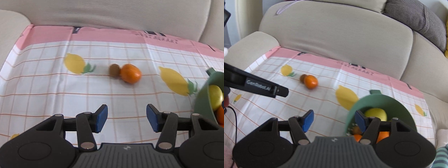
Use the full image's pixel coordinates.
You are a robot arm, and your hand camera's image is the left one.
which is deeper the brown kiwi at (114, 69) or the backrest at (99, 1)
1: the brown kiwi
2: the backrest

2

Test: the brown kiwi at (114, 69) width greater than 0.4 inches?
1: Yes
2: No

1

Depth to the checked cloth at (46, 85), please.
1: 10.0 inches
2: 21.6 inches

1

